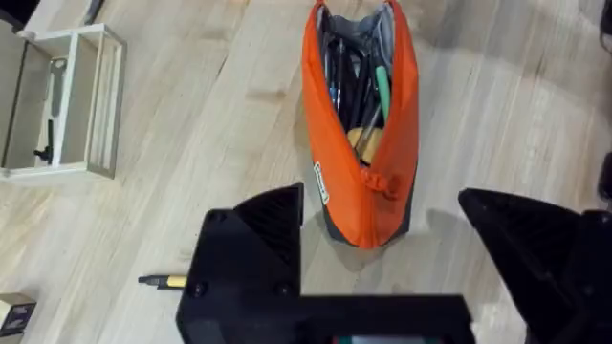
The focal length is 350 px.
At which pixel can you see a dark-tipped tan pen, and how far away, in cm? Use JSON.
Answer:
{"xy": [163, 281], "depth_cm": 35.9}

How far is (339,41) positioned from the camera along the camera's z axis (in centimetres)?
36.2

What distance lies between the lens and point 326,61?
0.356 m

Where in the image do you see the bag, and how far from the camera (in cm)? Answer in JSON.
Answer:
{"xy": [362, 143], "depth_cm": 32.1}

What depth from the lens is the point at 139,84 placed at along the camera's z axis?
0.437m

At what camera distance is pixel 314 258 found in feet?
1.141

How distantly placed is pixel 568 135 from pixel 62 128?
52.6cm

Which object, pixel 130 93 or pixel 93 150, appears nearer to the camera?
pixel 93 150

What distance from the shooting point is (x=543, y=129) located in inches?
13.46

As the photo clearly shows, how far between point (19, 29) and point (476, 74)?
0.542 m

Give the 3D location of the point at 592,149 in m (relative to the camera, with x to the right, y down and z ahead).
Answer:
(0.274, -0.025, 0.330)

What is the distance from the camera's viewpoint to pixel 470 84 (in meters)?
0.365

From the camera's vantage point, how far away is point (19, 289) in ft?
1.295

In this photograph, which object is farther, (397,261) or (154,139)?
(154,139)

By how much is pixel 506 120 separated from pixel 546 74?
0.066 meters

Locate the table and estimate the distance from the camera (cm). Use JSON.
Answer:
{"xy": [192, 125], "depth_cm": 40.9}

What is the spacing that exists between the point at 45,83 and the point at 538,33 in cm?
58.4

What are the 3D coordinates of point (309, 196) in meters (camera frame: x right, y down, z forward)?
(0.006, 0.021, 0.363)

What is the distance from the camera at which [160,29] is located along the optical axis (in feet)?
1.487
